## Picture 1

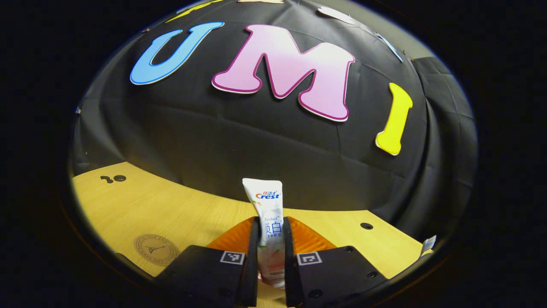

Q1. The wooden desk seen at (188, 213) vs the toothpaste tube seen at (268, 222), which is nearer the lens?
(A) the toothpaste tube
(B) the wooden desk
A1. A

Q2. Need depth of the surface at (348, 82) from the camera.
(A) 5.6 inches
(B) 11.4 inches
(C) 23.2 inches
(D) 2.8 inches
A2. B

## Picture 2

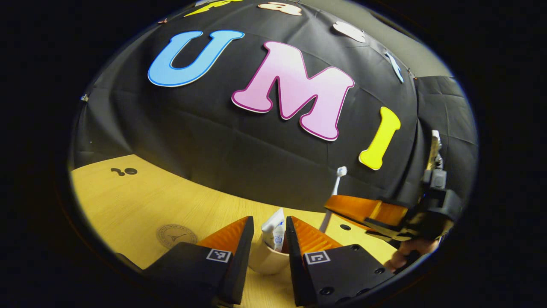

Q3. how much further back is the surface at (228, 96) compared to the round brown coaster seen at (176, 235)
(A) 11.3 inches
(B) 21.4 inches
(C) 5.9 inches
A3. C

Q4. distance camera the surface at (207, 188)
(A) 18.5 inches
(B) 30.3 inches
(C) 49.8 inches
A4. A

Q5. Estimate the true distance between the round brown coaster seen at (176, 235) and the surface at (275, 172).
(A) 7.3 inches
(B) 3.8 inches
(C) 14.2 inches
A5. C

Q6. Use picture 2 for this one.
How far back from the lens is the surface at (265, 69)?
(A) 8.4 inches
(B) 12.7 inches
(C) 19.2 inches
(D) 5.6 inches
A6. B

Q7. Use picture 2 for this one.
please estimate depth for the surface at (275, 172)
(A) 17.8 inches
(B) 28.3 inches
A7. A

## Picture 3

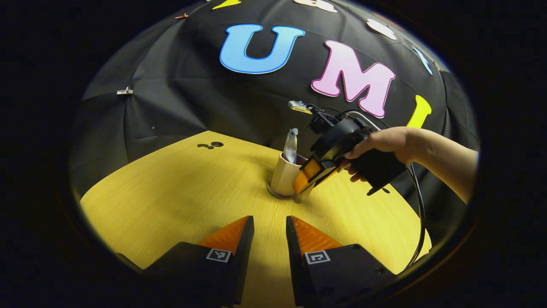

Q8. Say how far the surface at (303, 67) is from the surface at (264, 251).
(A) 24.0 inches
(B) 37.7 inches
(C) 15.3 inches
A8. A

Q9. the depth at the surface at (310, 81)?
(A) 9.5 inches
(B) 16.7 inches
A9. B

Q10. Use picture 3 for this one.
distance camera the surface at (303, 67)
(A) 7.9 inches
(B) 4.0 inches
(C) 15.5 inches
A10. C

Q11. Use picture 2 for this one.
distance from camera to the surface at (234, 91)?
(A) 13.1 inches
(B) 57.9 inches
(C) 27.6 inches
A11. A

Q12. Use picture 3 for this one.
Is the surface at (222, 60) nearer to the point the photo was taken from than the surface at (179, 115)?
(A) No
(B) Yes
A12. B

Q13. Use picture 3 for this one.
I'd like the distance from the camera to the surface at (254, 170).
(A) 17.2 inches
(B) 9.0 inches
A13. A

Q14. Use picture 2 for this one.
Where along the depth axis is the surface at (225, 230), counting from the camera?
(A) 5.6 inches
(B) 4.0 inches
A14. B

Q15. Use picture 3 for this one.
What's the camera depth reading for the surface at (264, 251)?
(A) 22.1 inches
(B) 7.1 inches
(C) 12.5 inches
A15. B

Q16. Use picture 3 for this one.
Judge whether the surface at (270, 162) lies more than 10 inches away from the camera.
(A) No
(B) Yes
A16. B

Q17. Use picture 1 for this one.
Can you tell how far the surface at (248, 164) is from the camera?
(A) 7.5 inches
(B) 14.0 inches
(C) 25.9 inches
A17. B

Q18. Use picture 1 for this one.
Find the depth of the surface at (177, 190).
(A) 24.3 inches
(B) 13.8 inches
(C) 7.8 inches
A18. B

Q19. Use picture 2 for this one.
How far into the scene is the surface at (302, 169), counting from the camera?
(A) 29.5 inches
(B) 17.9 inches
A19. B

